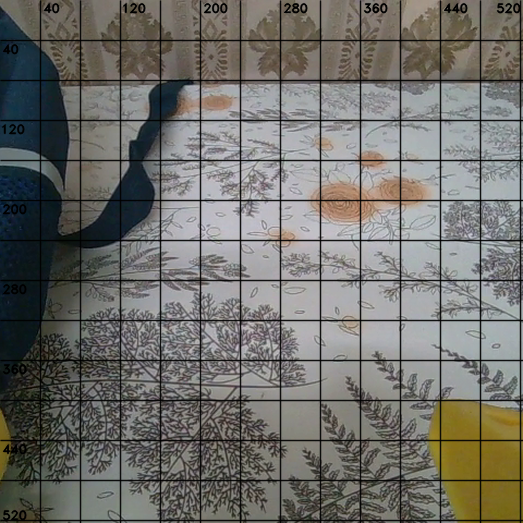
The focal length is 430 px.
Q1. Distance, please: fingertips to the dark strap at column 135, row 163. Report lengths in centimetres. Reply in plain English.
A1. The distance from the fingertips to the dark strap at column 135, row 163 is 22.4 centimeters.

